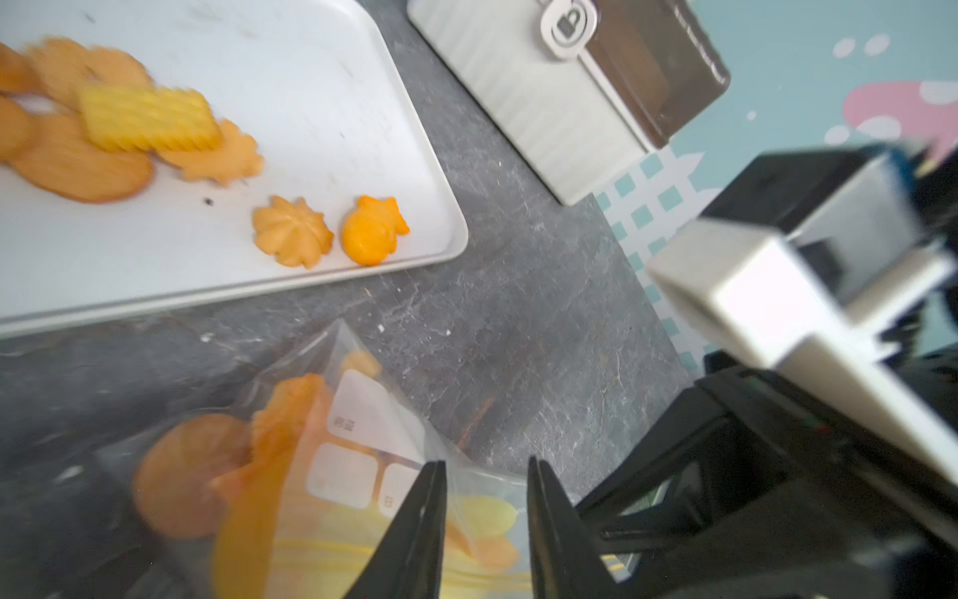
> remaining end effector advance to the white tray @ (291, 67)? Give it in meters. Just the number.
0.232
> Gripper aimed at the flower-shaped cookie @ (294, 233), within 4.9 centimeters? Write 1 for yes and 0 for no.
0
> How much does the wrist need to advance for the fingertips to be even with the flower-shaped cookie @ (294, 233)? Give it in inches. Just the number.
4.8
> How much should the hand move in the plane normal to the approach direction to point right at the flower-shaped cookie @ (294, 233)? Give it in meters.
0.107 left and 0.029 up
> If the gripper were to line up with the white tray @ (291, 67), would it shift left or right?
left
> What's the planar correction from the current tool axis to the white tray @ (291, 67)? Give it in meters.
0.144 left and 0.115 up
